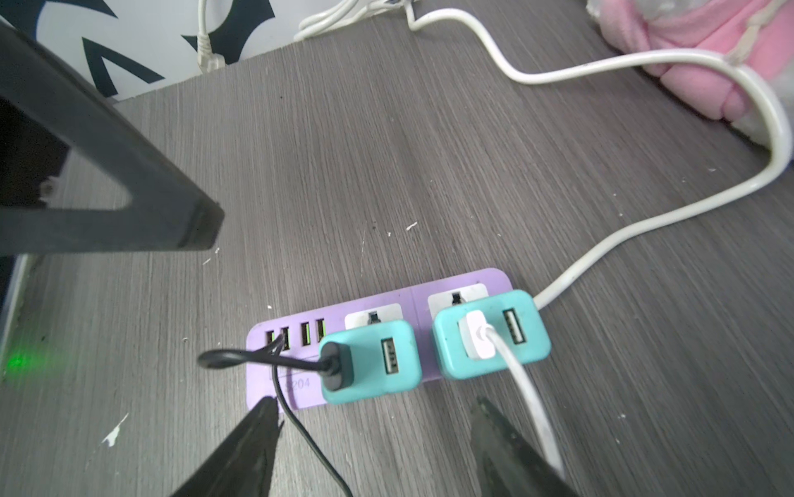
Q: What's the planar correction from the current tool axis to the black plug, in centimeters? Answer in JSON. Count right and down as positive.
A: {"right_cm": -1.9, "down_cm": -1.1}
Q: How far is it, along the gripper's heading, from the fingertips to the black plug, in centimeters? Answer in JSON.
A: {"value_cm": 1.2}
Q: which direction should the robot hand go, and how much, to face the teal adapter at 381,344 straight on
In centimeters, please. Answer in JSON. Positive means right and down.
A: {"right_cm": -0.2, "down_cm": -0.8}
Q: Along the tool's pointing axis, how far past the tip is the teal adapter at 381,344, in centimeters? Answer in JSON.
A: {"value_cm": 2.0}
